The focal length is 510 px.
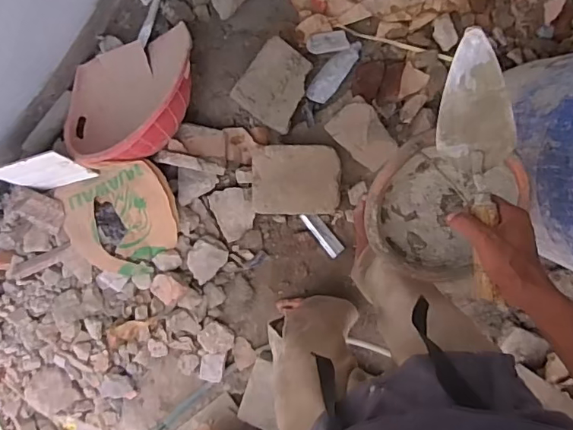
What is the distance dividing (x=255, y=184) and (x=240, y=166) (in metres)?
0.110

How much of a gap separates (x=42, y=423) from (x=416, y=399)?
146.3 centimetres

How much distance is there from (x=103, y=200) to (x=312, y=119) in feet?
2.135

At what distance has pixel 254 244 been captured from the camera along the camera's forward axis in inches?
60.59

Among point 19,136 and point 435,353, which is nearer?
point 435,353

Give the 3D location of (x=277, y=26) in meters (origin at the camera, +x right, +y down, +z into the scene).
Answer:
(-0.026, -0.567, 1.524)

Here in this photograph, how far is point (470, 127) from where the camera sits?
611 millimetres

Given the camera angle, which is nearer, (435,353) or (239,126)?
(435,353)

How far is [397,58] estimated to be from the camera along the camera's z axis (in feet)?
4.908

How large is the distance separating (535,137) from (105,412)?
144.0 centimetres

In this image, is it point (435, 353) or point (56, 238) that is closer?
point (435, 353)

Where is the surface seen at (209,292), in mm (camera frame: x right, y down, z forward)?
(-233, 233, 1529)

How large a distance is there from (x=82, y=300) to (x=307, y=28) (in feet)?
3.429

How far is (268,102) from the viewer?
56.96 inches

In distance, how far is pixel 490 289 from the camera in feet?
1.977

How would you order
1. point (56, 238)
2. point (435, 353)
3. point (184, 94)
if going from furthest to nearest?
point (56, 238) → point (184, 94) → point (435, 353)

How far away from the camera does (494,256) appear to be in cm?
57.4

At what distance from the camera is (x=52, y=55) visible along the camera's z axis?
140.4 cm

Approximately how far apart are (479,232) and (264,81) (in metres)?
0.971

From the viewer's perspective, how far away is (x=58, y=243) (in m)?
1.505

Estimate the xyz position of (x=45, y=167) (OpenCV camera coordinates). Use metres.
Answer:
(-0.686, -0.135, 1.442)

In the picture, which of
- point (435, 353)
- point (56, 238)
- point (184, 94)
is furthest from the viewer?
point (56, 238)

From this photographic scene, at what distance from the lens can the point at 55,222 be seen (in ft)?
4.885
